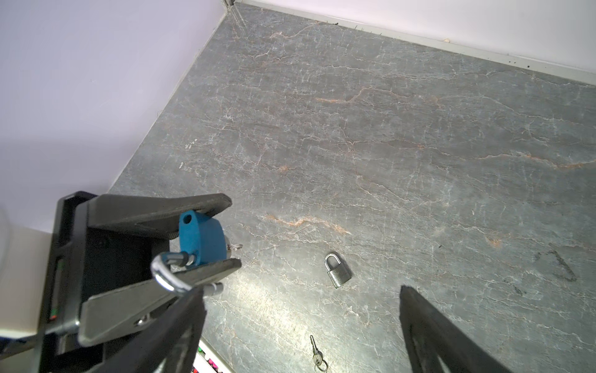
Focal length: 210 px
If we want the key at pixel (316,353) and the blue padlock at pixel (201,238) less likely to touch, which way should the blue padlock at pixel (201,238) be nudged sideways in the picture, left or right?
left
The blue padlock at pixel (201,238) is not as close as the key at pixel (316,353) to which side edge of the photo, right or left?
right
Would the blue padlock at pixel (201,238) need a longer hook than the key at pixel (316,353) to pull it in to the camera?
no
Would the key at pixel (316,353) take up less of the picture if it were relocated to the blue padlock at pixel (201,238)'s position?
no
